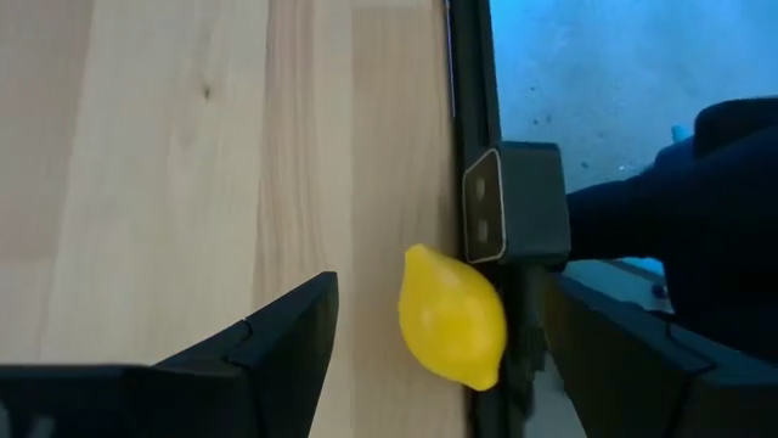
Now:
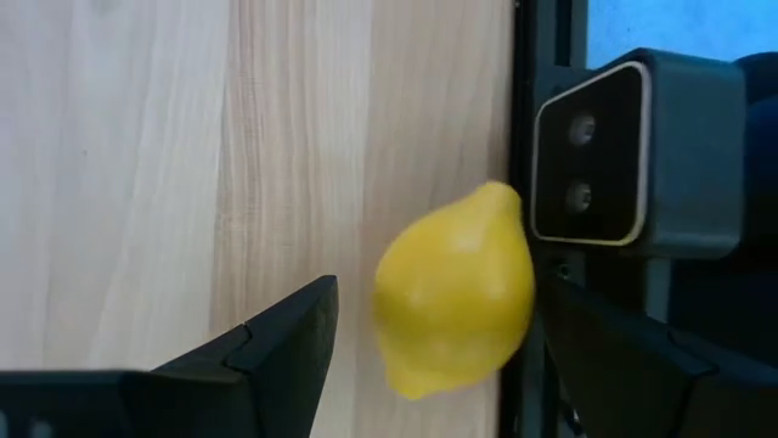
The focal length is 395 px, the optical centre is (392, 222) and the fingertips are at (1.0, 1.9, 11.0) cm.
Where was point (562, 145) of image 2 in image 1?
[474, 200]
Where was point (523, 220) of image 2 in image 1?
[458, 254]
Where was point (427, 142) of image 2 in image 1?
[392, 211]
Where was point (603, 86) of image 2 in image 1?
[485, 163]
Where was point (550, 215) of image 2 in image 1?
[473, 246]
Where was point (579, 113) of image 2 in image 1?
[479, 179]
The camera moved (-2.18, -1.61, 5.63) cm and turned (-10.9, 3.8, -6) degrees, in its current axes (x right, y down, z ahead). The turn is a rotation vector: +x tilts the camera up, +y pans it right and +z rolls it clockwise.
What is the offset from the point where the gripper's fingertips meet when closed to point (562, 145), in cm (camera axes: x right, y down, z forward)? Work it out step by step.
Match in image 1: (474, 200)
Lens distortion: small
Corrected for the turn = (474, 200) rotated by (10.9, -3.8, 6) degrees = (455, 131)
Shift in x = 455 - 562 = -107 px
Pixels from centre = 455 - 392 = 63 px
Depth = (focal length × move right - pixels from centre × move ahead) / shift = (395 × (-2.18) - 63 × 5.63) / (-107) = (-861.1 - 354.69) / (-107) = -1215.79 / (-107) = 11.4 cm
Right of the camera = (x - centre x) × depth / focal length = (562 - 392) × 11.4 / 395 = 4.9 cm
Down from the camera = (y - centre y) × depth / focal length = (145 - 222) × 11.4 / 395 = -2.2 cm
Offset = (right, down, depth) - fingertips = (4.9, -2.2, 11.4) - (1.0, 1.9, 11.0) = (3.9, -4.1, 0.4) cm
Is that point where the fingertips would close? no
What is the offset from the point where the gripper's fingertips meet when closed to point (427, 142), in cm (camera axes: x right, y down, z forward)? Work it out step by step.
Match in image 1: (392, 211)
Lens distortion: small
Corrected for the turn = (392, 211) rotated by (10.9, -3.8, 6) degrees = (371, 133)
Shift in x = 371 - 427 = -56 px
Pixels from centre = 371 - 392 = -21 px
Depth = (focal length × move right - pixels from centre × move ahead) / shift = (395 × (-2.18) - (-21) × 5.63) / (-56) = (-861.1 - (-118.23)) / (-56) = -742.87 / (-56) = 13.3 cm
Right of the camera = (x - centre x) × depth / focal length = (427 - 392) × 13.3 / 395 = 1.2 cm
Down from the camera = (y - centre y) × depth / focal length = (142 - 222) × 13.3 / 395 = -2.7 cm
Offset = (right, down, depth) - fingertips = (1.2, -2.7, 13.3) - (1.0, 1.9, 11.0) = (0.2, -4.6, 2.3) cm
Is that point where the fingertips would close? no
